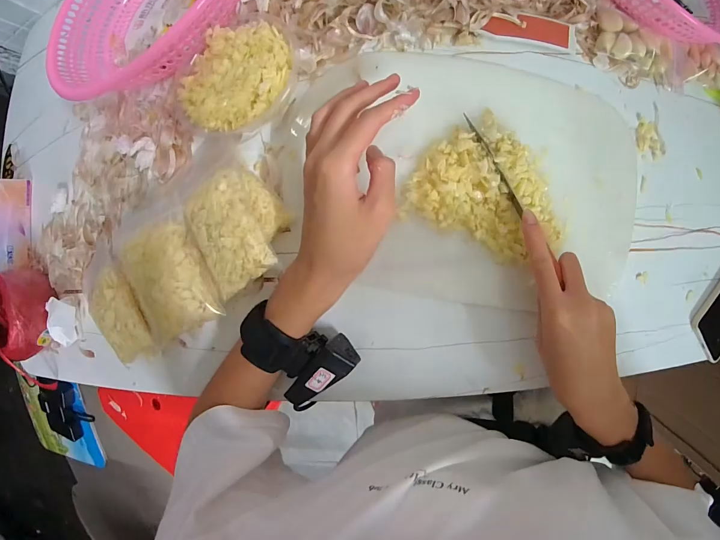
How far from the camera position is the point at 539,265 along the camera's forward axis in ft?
0.79

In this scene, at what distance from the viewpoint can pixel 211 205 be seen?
0.28 metres

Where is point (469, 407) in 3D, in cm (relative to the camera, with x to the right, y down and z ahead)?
(11.6, 14.8, 36.4)

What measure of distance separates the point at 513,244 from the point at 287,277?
0.598 feet

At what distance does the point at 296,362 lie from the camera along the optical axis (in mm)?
290

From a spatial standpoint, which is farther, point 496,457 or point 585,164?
point 585,164

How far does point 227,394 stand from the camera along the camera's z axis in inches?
11.28

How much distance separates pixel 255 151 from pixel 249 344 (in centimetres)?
16.8

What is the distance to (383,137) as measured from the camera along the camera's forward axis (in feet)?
0.97

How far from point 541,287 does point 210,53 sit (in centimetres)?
31.9

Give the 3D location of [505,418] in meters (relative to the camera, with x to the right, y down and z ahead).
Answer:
(0.147, 0.152, 0.335)

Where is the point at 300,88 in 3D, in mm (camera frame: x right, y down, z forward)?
(-57, -163, 301)

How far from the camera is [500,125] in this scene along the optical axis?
0.28 metres

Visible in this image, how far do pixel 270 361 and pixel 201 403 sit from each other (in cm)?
9.9

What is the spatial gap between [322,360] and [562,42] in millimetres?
355

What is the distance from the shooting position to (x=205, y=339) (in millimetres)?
334

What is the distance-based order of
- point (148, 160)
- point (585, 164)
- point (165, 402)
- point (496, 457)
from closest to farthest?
point (496, 457) < point (585, 164) < point (148, 160) < point (165, 402)

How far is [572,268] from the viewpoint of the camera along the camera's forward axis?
0.24m

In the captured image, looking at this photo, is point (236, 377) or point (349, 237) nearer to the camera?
point (349, 237)

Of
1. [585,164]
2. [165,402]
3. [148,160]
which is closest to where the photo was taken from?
[585,164]

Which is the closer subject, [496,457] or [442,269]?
[496,457]

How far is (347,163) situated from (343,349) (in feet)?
0.48

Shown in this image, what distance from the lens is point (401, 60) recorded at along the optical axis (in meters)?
0.29
